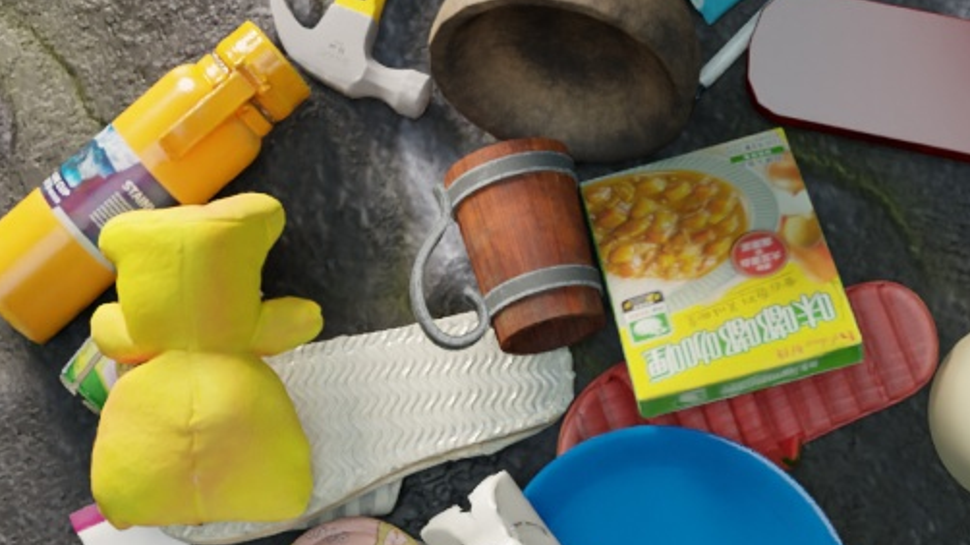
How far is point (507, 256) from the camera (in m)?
1.022
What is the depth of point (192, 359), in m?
0.975
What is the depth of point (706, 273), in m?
1.041
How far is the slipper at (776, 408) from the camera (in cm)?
106.4
